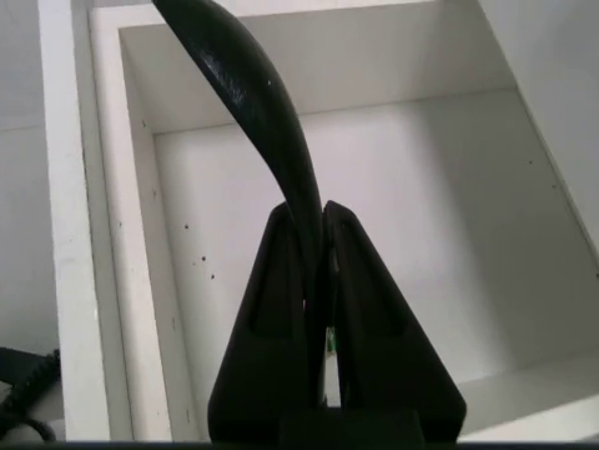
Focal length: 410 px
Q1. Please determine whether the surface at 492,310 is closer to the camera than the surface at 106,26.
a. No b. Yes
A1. a

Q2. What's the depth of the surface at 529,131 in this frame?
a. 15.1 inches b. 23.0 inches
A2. a

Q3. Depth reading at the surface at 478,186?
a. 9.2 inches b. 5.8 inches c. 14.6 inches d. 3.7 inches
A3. c

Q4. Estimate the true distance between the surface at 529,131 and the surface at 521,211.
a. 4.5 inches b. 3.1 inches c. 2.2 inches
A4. b

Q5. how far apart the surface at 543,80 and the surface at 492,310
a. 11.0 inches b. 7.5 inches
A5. b

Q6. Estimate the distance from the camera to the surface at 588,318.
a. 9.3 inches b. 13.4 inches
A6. b

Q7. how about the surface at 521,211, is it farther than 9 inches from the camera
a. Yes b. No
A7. a

